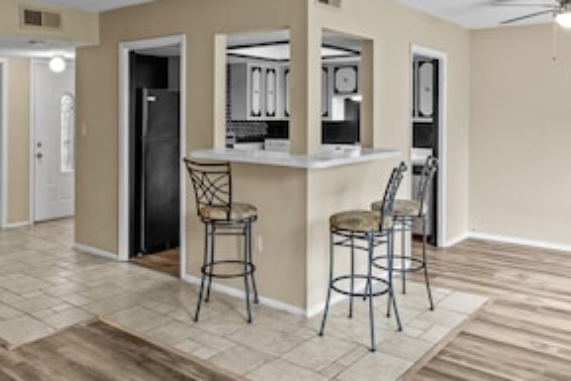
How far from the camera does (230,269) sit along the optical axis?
4626 mm

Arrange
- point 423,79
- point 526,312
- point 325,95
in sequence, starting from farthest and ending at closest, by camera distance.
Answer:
1. point 325,95
2. point 423,79
3. point 526,312

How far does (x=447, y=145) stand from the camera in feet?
19.2

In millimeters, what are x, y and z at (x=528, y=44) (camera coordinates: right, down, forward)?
(2674, -1623, 5753)

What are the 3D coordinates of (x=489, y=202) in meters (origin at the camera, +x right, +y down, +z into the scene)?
(2.36, 0.10, 6.31)

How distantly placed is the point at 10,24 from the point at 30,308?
2.48 m

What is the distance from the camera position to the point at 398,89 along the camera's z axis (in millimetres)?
4852

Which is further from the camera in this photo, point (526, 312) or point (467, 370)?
point (526, 312)

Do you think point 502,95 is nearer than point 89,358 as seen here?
No

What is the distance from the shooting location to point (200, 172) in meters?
4.26

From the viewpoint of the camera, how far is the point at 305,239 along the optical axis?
155 inches

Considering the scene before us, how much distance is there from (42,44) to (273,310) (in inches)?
140

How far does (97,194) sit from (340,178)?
2.69 m

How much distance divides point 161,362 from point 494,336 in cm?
212

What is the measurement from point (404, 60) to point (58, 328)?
11.6ft

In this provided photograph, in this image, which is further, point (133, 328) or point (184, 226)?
point (184, 226)

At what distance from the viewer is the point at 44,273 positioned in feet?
16.6

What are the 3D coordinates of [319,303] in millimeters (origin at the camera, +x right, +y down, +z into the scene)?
(252, 791, 4135)

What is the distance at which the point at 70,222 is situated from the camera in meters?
7.30

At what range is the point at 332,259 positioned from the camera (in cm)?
408

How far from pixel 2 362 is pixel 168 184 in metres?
2.68

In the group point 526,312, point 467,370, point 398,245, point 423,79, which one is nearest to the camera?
point 467,370

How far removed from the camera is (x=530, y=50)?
5746mm
